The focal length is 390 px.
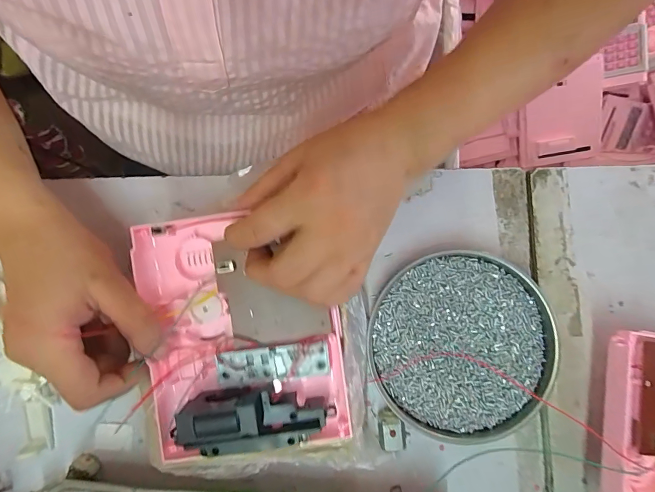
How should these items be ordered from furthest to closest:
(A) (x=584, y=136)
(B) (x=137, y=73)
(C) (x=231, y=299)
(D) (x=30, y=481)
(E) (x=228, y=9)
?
(A) (x=584, y=136)
(D) (x=30, y=481)
(C) (x=231, y=299)
(B) (x=137, y=73)
(E) (x=228, y=9)

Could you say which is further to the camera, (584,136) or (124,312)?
(584,136)

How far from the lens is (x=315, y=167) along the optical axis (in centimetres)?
22.6

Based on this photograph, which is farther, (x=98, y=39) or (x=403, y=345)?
(x=403, y=345)

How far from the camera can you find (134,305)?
252 millimetres

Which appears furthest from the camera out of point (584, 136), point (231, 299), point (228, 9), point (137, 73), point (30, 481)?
point (584, 136)

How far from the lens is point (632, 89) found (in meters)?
0.677

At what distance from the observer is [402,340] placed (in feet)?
0.976

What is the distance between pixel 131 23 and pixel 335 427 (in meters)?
0.271

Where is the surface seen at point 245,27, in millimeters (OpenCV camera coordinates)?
(-44, -118, 211)

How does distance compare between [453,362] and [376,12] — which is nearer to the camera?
[376,12]

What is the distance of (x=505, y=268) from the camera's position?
294 millimetres

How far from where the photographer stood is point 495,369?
29.3 centimetres

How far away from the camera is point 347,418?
269mm

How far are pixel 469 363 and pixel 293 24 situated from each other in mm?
259

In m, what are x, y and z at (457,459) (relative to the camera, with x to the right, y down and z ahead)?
(0.099, 0.162, 0.297)

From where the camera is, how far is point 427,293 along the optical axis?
0.985 ft

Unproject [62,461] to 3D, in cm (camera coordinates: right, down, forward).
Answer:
(-20.9, 17.0, 30.9)

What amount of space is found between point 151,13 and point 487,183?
0.261 m

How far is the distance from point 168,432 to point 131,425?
6.0 cm

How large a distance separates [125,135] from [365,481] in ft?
1.126

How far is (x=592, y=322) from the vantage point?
30.0 cm

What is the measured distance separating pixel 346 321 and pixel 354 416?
0.066m
